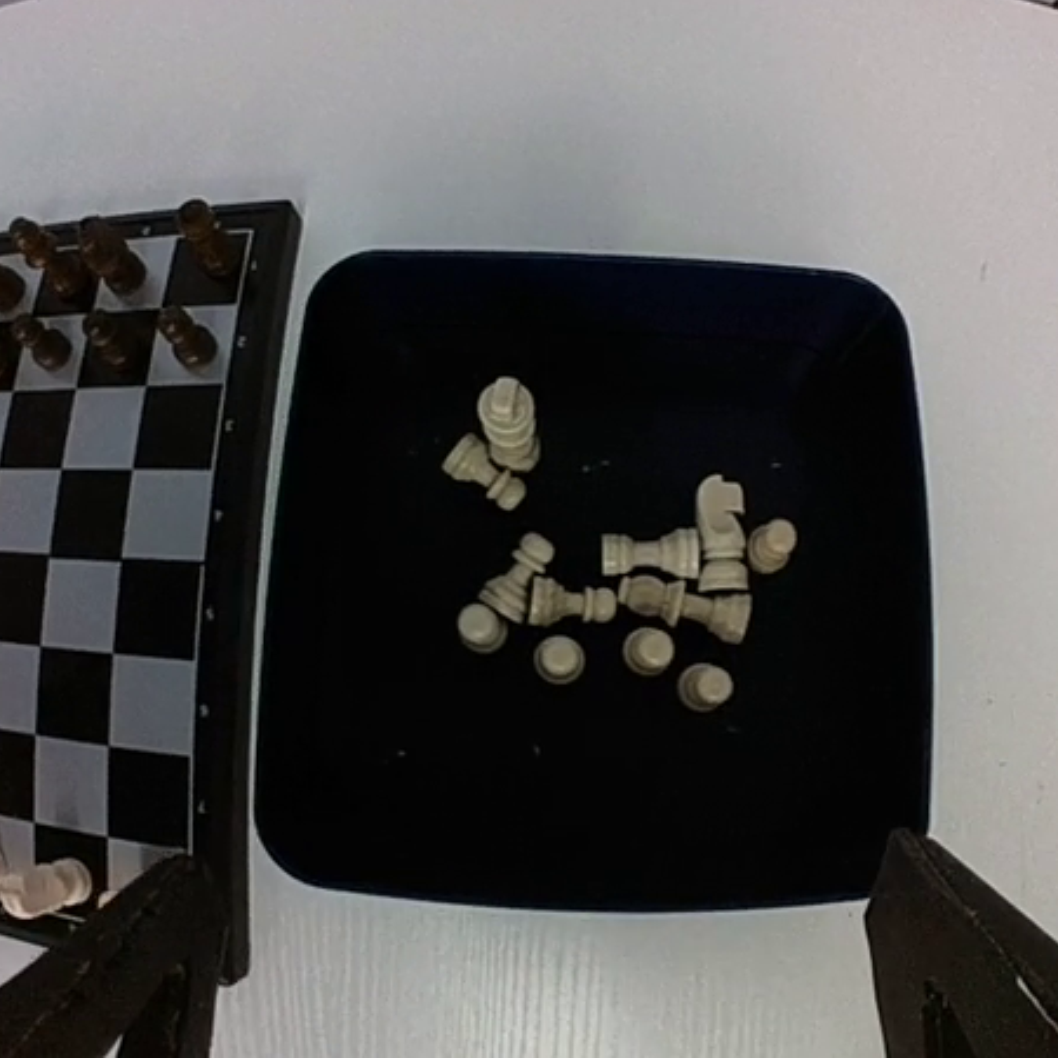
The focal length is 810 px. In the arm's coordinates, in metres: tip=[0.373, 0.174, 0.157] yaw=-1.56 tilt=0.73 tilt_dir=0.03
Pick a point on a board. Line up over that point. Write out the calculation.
Board: pixel (36, 539)
Spot straight below the gripper: (552, 789)
Error right in the image: about -0.186 m
Error up in the image: about 0.080 m
Image right, in the arm's axes = (cos(yaw), sin(yaw)) = (cos(-1.56), sin(-1.56)) = (0.011, -1.000)
Image up, in the arm's axes = (-sin(yaw), cos(yaw)) = (1.000, 0.011)
Move = error right * image right + error up * image up = -0.186 * (0.011, -1.000) + 0.080 * (1.000, 0.011) = (0.078, 0.187) m
Goal = tip + move = (0.373, 0.174) + (0.078, 0.187) = (0.451, 0.361) m
Length of the move = sqrt(0.078^2 + 0.187^2) = 0.203 m
Already lined up (within 0.02 m)? 0.203 >= 0.02, so no
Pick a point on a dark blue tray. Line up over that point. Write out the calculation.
Dark blue tray: pixel (429, 769)
Spot straight below the gripper: (552, 789)
Error right in the image: about -0.040 m
Error up in the image: about 0.006 m
Image right, in the arm's axes = (cos(yaw), sin(yaw)) = (cos(-1.56), sin(-1.56)) = (0.011, -1.000)
Image up, in the arm's axes = (-sin(yaw), cos(yaw)) = (1.000, 0.011)
Move = error right * image right + error up * image up = -0.040 * (0.011, -1.000) + 0.006 * (1.000, 0.011) = (0.006, 0.040) m
Goal = tip + move = (0.373, 0.174) + (0.006, 0.040) = (0.379, 0.214) m
Length of the move = sqrt(0.006^2 + 0.040^2) = 0.040 m
Already lined up (within 0.02 m)? 0.040 >= 0.02, so no
